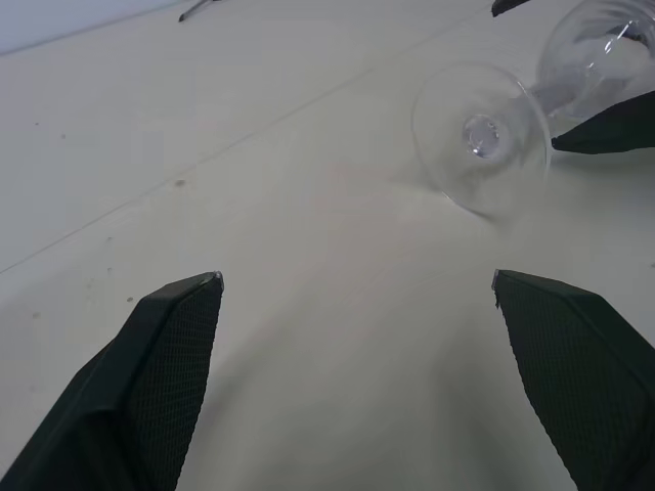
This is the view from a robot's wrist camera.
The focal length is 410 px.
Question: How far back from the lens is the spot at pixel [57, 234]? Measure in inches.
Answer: 9.0

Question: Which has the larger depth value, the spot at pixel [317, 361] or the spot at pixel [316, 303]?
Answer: spot at pixel [316, 303]

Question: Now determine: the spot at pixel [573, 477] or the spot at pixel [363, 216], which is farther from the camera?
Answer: spot at pixel [363, 216]

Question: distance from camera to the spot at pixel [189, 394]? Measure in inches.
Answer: 3.1

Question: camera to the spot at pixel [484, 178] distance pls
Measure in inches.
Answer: 8.9

